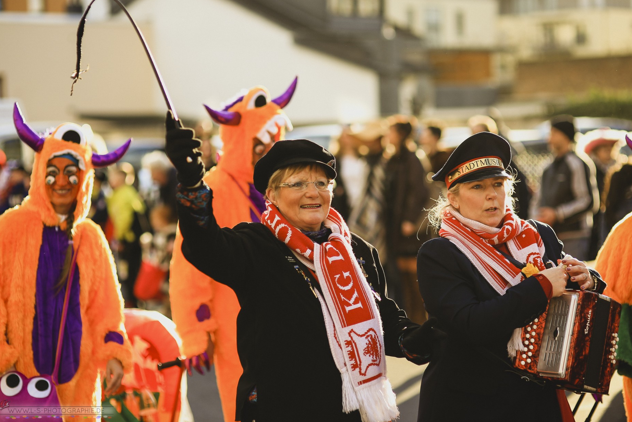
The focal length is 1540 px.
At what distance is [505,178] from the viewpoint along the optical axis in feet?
19.9

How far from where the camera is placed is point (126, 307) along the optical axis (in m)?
19.3

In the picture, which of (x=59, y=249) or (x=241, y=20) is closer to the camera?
(x=59, y=249)

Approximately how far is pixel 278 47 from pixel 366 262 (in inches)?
2053

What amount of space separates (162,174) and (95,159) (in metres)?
10.3

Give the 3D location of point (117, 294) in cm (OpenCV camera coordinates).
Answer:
(-99, 42, 767)

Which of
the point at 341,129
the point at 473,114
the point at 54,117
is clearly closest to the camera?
the point at 341,129

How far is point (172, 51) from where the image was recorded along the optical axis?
55.8 m

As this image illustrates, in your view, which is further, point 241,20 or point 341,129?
point 241,20

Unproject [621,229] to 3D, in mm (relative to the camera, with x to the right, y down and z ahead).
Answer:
(1499, 88, 7589)

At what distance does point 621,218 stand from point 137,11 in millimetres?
49539

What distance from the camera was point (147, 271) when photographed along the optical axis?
17201 mm

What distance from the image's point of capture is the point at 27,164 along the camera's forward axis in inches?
1104

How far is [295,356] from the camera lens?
219 inches

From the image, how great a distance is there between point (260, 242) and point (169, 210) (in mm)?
11940

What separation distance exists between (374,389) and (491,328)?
0.53m

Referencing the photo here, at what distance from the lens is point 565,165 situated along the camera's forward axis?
1420 cm

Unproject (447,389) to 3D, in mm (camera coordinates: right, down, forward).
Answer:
(504, 682, 5908)

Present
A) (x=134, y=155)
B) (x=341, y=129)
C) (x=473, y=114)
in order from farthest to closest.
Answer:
(x=473, y=114) > (x=134, y=155) > (x=341, y=129)

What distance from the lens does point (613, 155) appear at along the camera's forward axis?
51.9 feet

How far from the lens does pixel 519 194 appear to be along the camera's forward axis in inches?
524

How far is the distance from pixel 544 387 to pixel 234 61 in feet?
170

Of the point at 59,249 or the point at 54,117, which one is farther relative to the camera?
the point at 54,117
